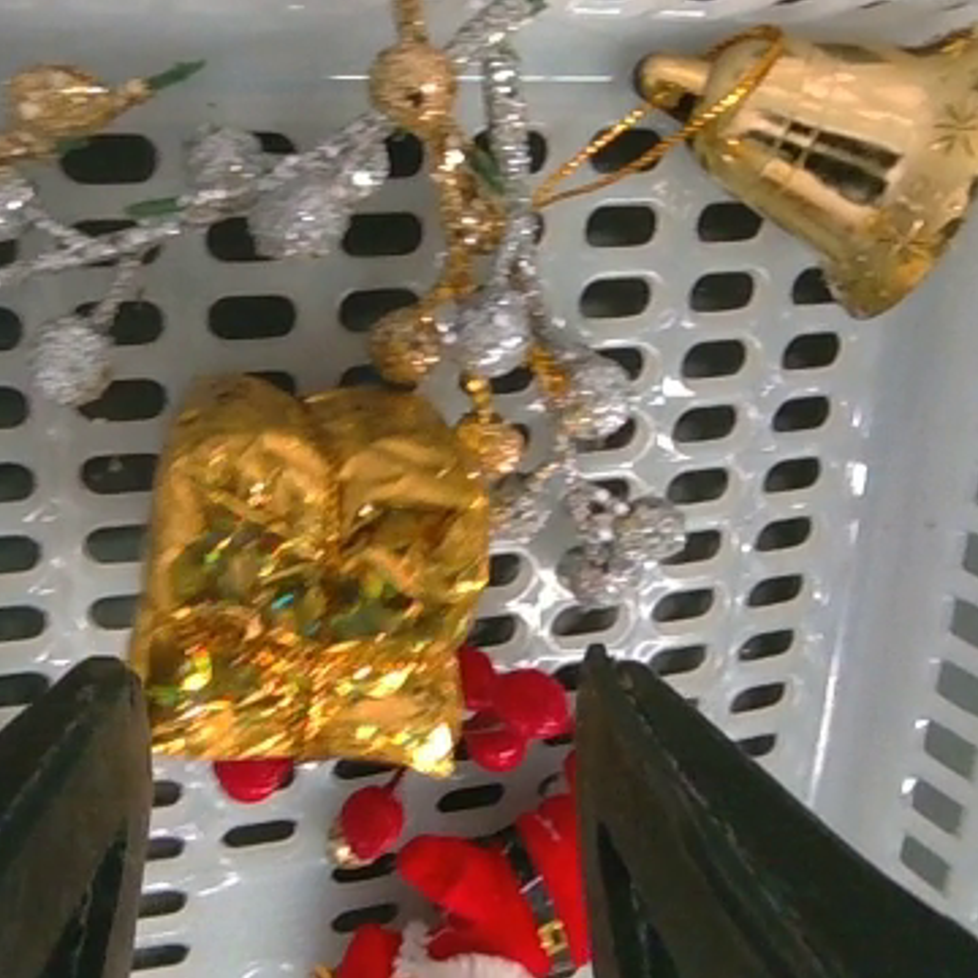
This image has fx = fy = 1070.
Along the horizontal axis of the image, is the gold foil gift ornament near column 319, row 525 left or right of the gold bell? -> Left.
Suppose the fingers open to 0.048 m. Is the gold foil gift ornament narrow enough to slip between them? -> Yes.
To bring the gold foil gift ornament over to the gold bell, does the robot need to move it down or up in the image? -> Up.
